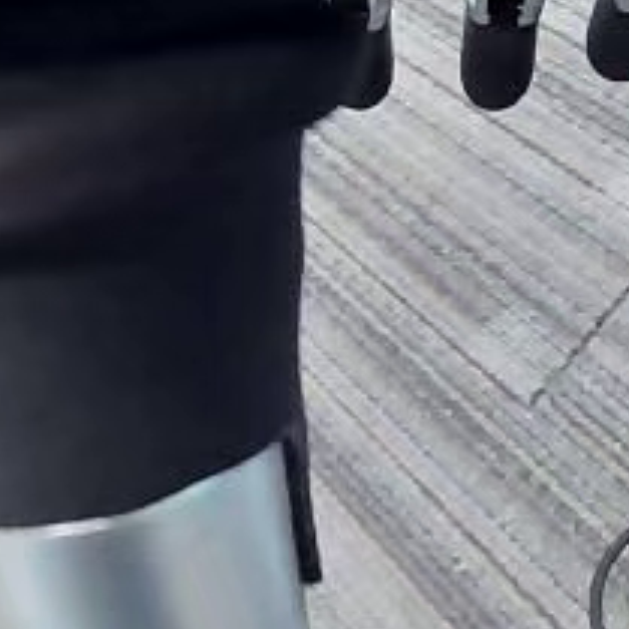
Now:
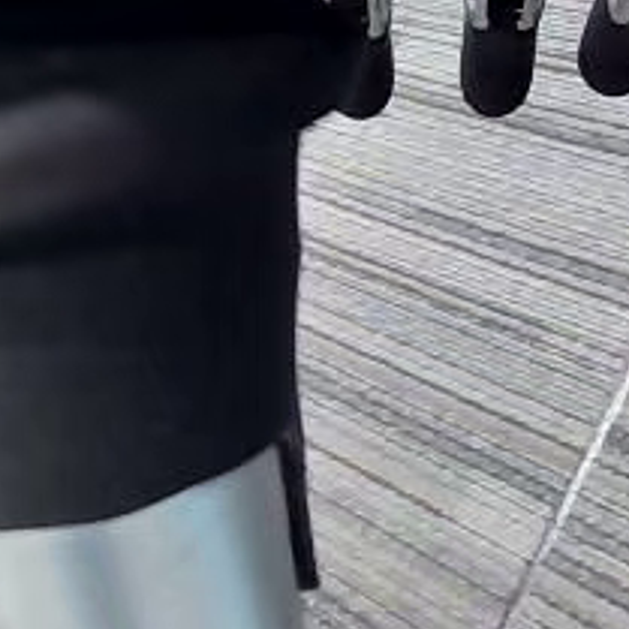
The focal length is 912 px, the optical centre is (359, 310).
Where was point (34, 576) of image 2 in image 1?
on the gripper
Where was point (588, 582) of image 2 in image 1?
out of view
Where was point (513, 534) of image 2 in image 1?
out of view
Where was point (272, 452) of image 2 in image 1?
on the gripper
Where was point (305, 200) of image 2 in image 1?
out of view
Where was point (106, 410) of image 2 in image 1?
on the gripper
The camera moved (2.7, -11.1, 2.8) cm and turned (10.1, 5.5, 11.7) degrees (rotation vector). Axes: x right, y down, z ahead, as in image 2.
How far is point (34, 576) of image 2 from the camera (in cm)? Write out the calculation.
Same point in image 1: it moves with the camera, so can't triangulate
Depth by eye ≈ 6.9 cm
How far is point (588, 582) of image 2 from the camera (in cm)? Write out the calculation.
Same point in image 1: out of view, so can't triangulate
Depth by eye ≈ 45.3 cm
